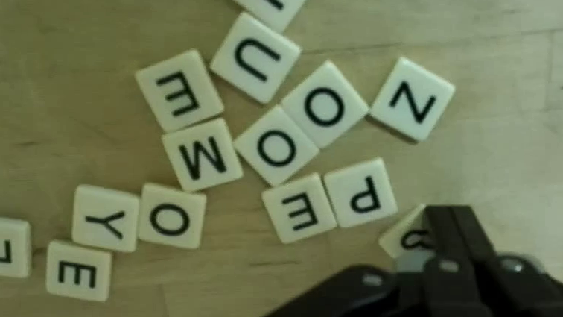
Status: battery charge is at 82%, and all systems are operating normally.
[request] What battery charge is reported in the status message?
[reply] The reported battery charge is 82%.
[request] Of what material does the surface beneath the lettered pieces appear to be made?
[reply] Wood.
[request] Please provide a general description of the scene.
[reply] Numerous square letter tiles are scattered at various angles, with some touching one another and others lying apart. Part of a gripper is visible at the lower right, where it partly covers one of the tiles.
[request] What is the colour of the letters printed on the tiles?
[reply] Black.
[request] Please identify which of point x=456, y=236 and point x=229, y=145 is nearest the camera.
[reply] point x=456, y=236
